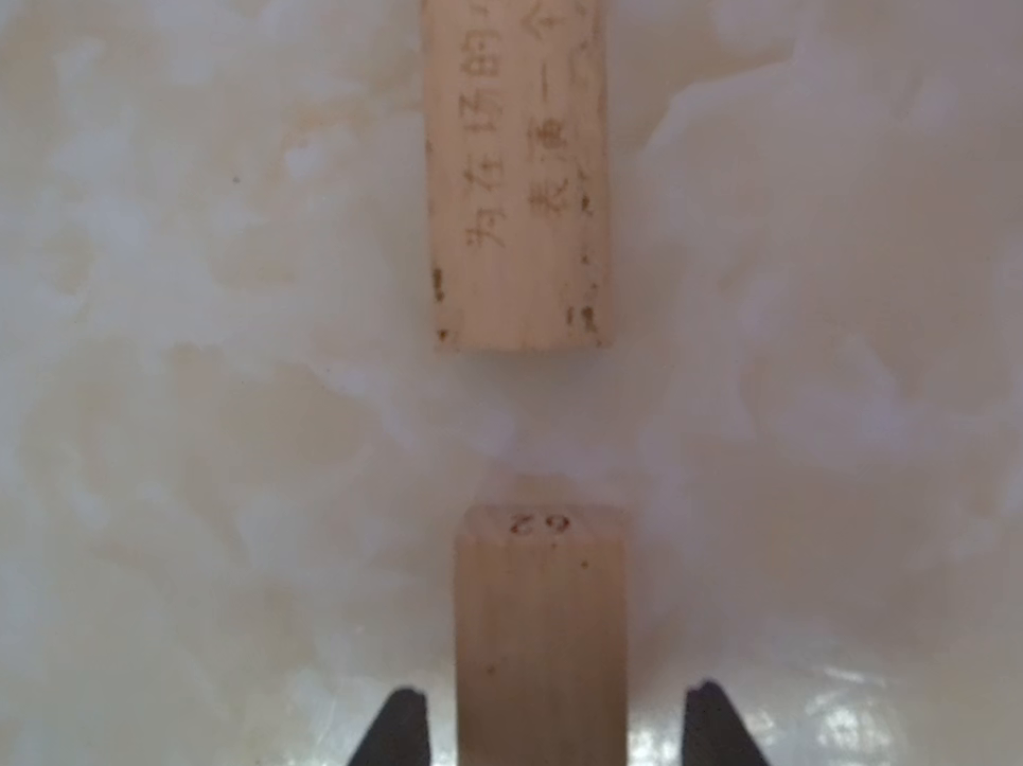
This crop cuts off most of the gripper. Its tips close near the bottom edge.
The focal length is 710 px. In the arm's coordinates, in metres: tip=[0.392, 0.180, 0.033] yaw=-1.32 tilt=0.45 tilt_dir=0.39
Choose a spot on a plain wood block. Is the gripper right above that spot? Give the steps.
Plain wood block: at (542, 602)
Going straight down, the gripper lands at: (547, 721)
Offset right in the picture ≈ -0.001 m
Offset up in the picture ≈ 0.016 m
Picture right, in the arm's axes = (cos(yaw), sin(yaw)) = (cos(-1.32), sin(-1.32)) = (0.248, -0.969)
Picture up, in the arm's axes = (-sin(yaw), cos(yaw)) = (0.969, 0.248)
Move = offset right * picture right + offset up * picture up = -0.001 * (0.248, -0.969) + 0.016 * (0.969, 0.248) = (0.015, 0.005) m
New position = tip + move = (0.392, 0.180) + (0.015, 0.005) = (0.407, 0.185) m
Length of the move = sqrt(0.015^2 + 0.005^2) = 0.016 m
Lined up (within 0.02 m)? 0.016 < 0.02, so yes
